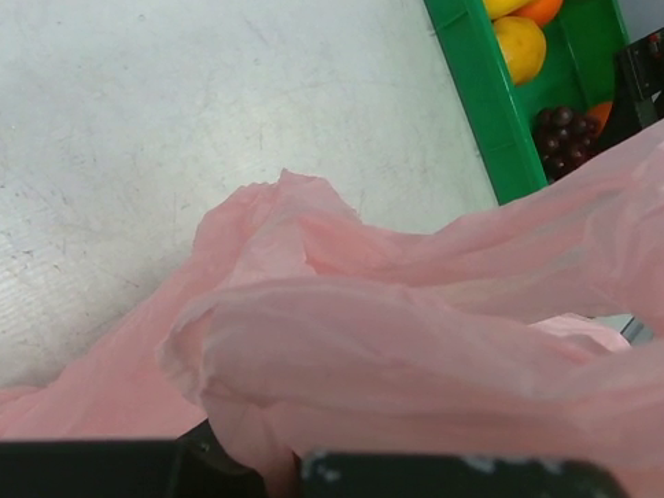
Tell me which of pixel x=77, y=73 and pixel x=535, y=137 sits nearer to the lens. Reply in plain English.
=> Pixel x=77, y=73 is nearer the lens.
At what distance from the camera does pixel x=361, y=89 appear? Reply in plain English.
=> 472 mm or so.
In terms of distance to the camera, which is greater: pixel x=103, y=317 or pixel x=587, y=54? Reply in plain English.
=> Pixel x=587, y=54 is farther.
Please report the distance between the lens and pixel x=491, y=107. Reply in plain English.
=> I'd estimate 513 mm.
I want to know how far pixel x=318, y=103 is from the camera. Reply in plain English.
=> Around 444 mm.
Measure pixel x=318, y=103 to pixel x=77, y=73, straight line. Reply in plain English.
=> Looks like 180 mm.
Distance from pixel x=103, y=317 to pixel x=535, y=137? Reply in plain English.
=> About 462 mm.
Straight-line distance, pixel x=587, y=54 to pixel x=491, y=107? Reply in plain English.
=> It's about 222 mm.
